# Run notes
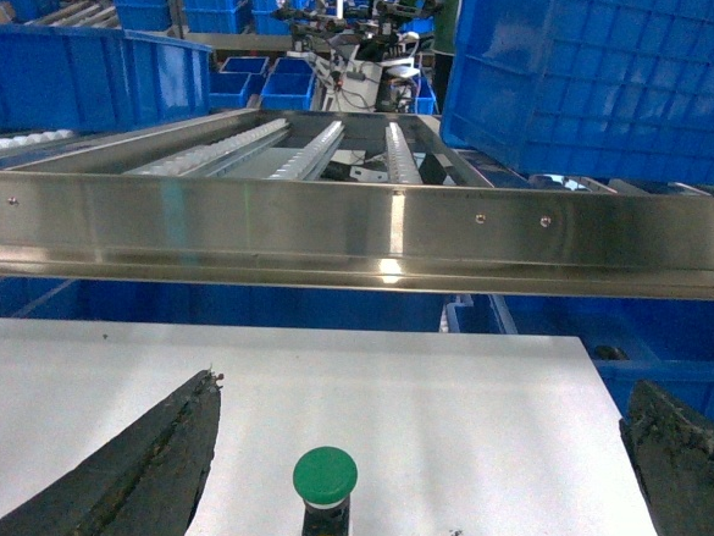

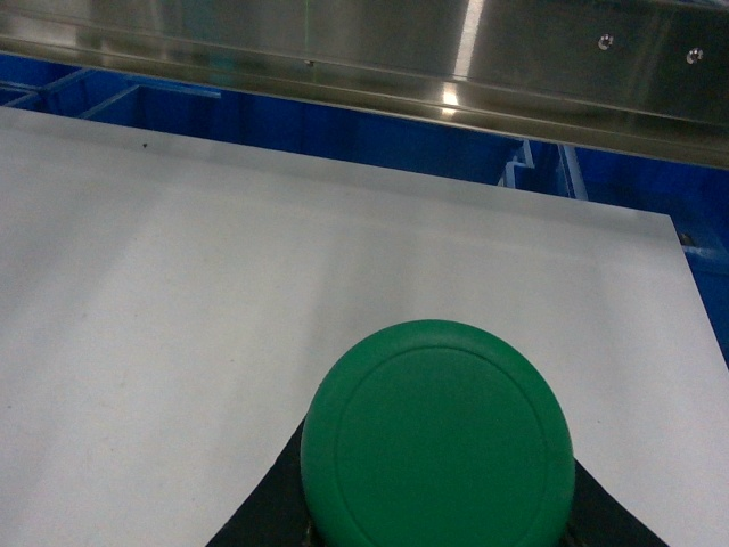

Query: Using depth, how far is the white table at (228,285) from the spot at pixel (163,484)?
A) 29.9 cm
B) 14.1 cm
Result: B
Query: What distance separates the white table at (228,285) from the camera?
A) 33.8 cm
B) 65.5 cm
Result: A
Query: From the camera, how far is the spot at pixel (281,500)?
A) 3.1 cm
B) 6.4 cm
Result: B
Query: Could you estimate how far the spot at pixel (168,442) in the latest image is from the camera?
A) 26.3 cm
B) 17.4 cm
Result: A
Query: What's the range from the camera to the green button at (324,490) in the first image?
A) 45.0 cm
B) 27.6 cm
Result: B
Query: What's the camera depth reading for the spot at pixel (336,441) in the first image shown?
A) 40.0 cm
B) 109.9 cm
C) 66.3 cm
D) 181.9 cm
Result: A
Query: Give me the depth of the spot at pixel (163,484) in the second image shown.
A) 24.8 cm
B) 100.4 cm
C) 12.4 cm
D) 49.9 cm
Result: A
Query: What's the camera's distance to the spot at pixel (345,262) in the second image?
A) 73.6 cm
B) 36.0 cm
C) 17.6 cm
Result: B
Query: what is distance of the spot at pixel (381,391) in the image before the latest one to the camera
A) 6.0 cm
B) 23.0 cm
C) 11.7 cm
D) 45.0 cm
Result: D
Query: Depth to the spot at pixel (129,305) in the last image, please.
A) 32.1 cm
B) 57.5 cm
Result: A
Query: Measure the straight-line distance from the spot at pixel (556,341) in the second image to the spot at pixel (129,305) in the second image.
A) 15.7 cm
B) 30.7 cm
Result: B
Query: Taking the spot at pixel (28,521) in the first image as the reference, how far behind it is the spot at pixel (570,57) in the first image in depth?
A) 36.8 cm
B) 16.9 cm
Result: A
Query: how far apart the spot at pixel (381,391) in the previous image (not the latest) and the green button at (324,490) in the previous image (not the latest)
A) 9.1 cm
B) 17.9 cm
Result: B
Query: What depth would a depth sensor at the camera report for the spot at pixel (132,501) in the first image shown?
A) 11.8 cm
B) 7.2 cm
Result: B
